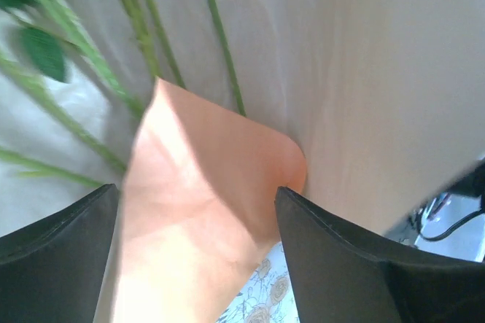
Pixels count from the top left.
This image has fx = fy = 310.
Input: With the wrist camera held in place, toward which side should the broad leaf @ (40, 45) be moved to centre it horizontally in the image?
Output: Right.
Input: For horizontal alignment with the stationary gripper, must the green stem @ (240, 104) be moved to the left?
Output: Yes.
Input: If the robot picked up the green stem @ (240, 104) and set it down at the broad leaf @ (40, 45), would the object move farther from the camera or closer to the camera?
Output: Closer.
